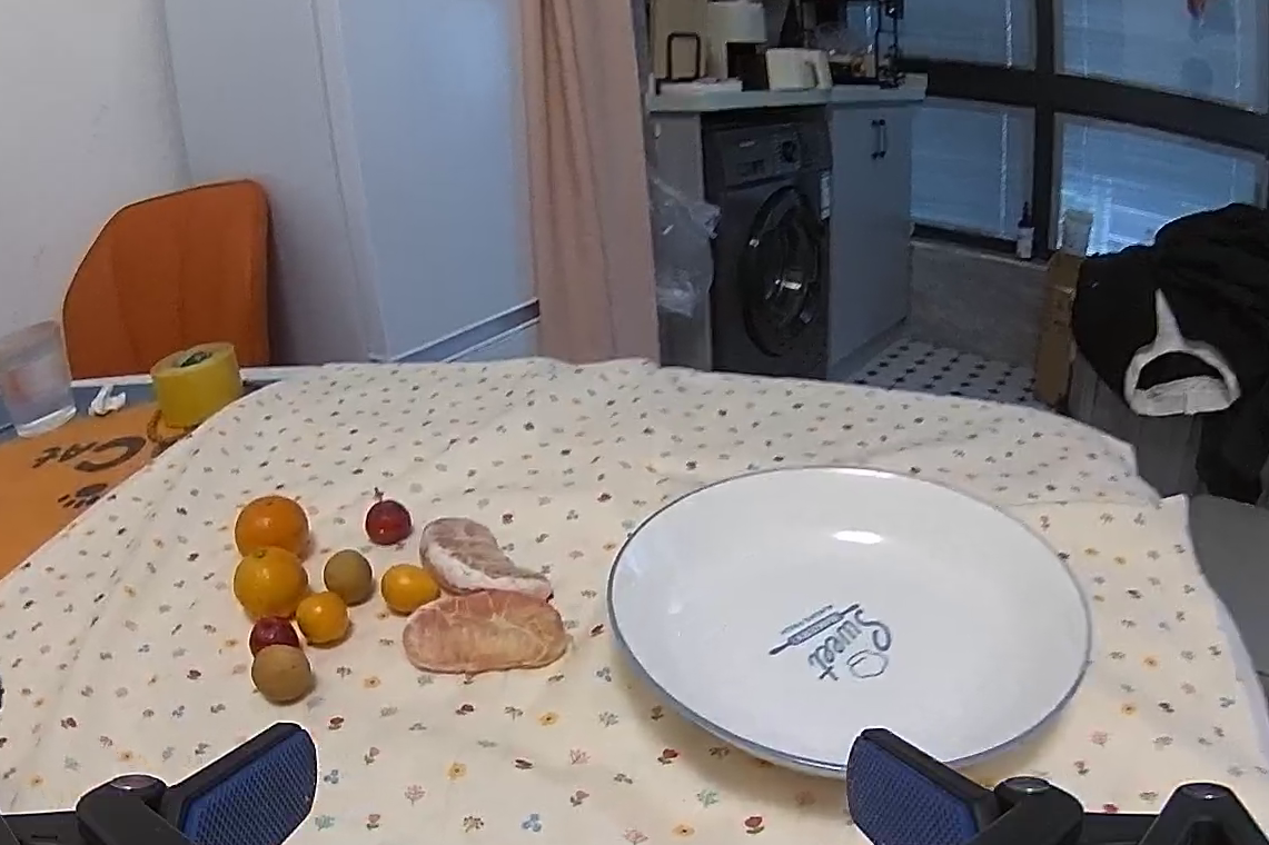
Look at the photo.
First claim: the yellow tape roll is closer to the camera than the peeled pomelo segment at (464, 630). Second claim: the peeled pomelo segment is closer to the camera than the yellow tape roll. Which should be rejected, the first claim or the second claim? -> The first claim
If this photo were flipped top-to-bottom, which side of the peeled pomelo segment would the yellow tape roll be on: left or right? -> Left
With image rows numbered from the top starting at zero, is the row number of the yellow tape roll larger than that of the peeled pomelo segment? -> No
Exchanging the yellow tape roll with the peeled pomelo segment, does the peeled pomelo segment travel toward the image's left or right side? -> Left
